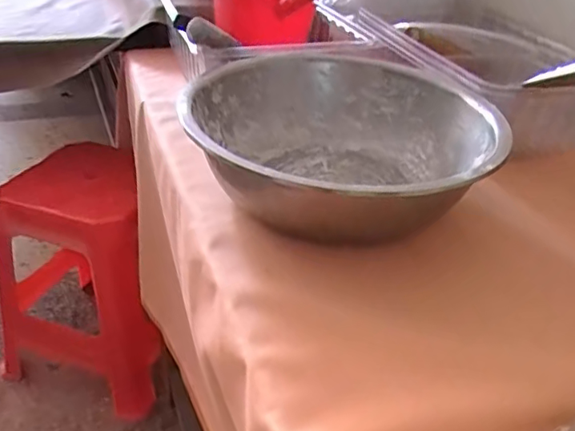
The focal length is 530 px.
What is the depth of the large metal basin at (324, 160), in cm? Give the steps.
Opposite edges: (177, 116), (511, 149)
True span: about 37.6 cm
Span in the image = sqrt((511 - 177)^2 + (149 - 116)^2) = 336 px
Distance from the camera = focal length * true span / span in the image = 530 * 37.6 / 336 = 59.3 cm
